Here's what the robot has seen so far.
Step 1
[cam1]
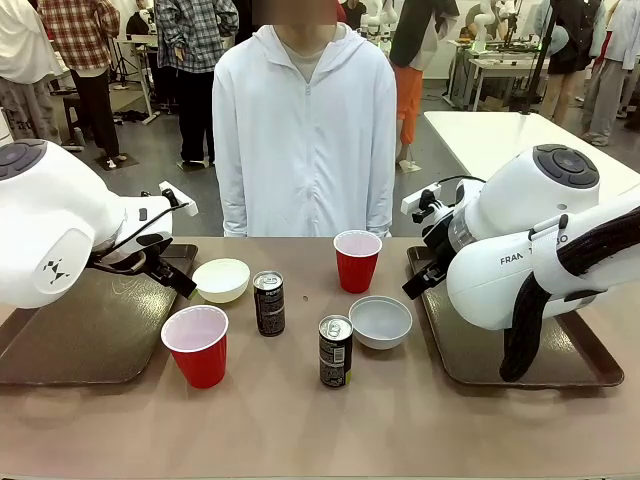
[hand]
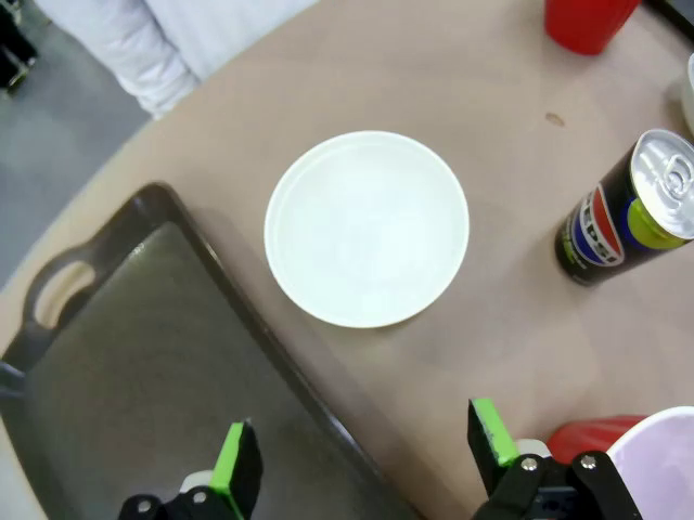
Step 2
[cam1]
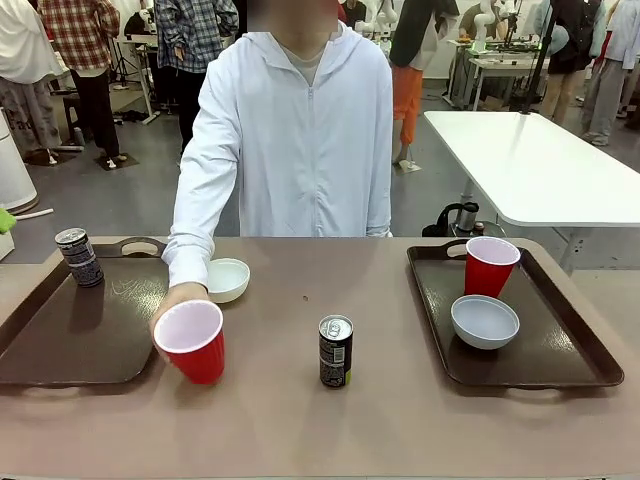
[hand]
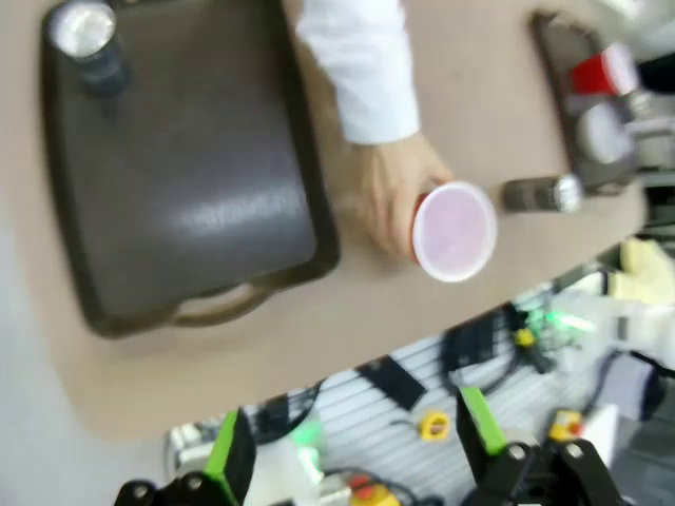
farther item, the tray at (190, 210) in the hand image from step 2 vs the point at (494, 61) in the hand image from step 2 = the point at (494, 61) in the hand image from step 2
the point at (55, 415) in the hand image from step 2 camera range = 0.384 meters
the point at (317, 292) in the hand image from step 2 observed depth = 0.439 meters
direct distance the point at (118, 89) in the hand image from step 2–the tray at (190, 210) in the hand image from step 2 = 0.156 meters
